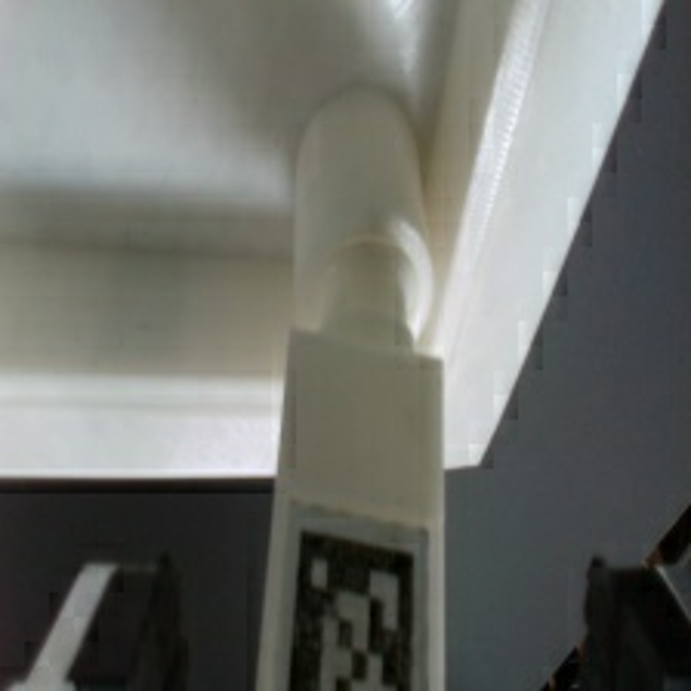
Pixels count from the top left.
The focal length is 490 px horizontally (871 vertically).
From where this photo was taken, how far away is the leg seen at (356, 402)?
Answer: 93mm
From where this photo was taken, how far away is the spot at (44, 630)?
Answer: 258mm
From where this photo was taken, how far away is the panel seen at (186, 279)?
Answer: 137mm
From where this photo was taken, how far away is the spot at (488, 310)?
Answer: 121mm
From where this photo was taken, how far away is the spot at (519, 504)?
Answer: 235mm
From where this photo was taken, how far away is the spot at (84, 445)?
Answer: 135mm
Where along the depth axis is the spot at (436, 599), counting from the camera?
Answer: 86mm
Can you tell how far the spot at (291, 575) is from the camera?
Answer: 85mm
